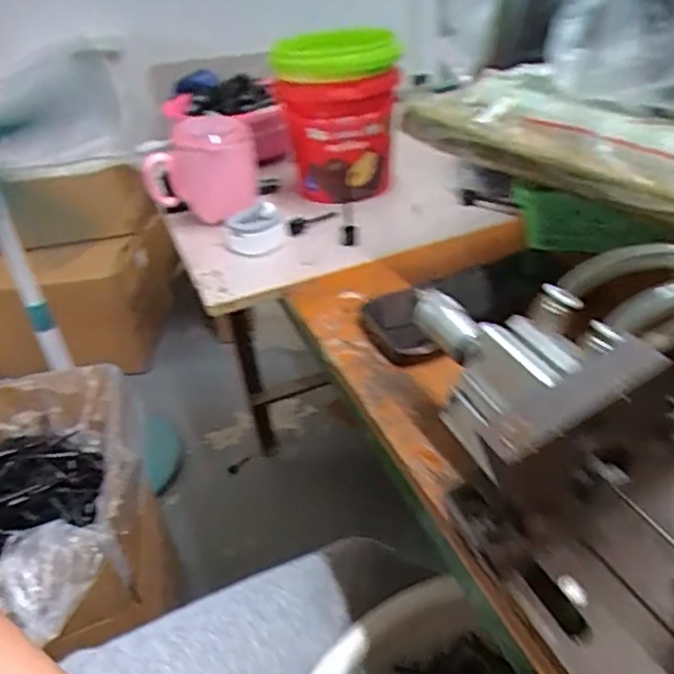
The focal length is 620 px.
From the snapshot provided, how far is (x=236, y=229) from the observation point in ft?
1.94

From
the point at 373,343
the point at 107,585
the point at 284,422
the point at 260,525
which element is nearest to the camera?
the point at 373,343

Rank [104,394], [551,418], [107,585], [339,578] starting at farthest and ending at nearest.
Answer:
[104,394]
[107,585]
[339,578]
[551,418]

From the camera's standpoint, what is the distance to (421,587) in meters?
0.46

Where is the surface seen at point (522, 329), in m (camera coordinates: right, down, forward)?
(0.083, -0.003, 0.277)

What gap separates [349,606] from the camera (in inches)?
18.83

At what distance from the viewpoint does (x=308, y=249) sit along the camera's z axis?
0.59 metres

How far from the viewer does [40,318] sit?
115.8 centimetres

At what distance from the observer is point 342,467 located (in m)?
1.29

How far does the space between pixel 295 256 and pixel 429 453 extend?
11.37 inches

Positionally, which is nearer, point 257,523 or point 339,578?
point 339,578

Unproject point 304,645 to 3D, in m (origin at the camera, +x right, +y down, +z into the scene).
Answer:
(-0.023, 0.220, 0.443)

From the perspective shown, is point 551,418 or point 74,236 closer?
point 551,418

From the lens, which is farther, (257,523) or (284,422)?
(284,422)

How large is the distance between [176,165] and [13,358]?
124.3 centimetres

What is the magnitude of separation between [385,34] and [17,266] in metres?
0.81

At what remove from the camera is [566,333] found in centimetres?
27.1

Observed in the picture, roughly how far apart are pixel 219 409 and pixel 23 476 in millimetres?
655

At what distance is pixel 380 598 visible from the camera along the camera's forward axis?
47.8 cm

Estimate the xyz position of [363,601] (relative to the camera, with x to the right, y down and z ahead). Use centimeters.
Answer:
(2.0, 20.5, 48.0)

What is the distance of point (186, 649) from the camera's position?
40.9 centimetres

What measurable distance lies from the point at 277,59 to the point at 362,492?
2.788 ft

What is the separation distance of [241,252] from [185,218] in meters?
0.12
